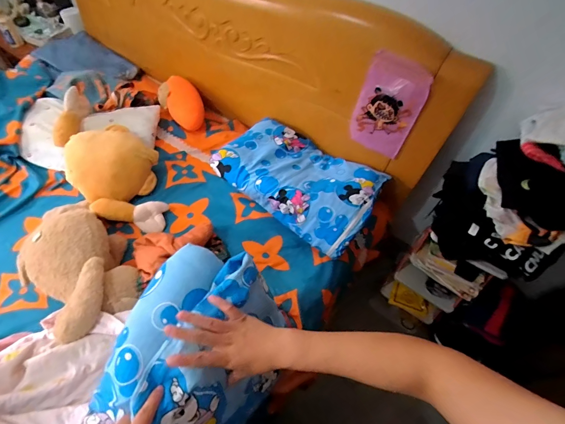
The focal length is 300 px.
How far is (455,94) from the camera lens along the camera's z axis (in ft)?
2.751

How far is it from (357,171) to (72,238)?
90.2 cm

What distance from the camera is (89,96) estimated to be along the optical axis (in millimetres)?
1274

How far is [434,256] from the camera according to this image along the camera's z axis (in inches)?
41.43

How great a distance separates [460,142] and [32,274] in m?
1.368

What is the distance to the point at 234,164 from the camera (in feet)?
3.435

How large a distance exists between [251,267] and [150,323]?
0.169 m

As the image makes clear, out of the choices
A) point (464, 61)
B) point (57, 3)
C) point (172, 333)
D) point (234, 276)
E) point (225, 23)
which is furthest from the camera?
point (57, 3)

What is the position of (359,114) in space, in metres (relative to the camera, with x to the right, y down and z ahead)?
(0.264, -0.333, 1.032)

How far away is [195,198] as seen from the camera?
44.93 inches

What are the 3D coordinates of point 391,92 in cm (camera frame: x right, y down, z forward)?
(33.4, -36.4, 92.3)

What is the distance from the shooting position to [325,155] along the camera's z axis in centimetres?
117.9

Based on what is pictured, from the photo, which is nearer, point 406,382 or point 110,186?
point 406,382

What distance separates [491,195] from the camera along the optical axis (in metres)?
0.824

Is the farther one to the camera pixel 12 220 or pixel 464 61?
pixel 12 220

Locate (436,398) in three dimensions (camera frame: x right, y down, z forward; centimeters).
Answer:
(17.1, 20.7, 33.6)

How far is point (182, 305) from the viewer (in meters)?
0.462

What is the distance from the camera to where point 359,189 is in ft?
3.387

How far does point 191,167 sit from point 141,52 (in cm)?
76.5

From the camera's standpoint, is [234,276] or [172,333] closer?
[172,333]

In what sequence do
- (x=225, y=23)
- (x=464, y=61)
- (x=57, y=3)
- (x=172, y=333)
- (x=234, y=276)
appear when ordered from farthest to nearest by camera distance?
(x=57, y=3) > (x=225, y=23) > (x=464, y=61) > (x=234, y=276) > (x=172, y=333)

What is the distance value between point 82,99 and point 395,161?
125.1 centimetres

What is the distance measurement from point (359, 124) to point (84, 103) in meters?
1.079
